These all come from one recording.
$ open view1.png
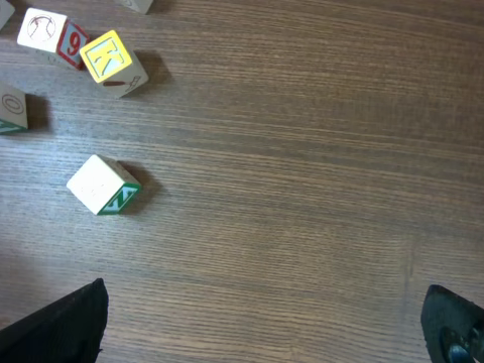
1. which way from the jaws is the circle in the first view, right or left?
left
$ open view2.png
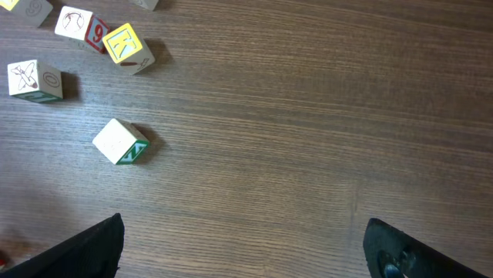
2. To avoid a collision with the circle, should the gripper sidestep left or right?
right
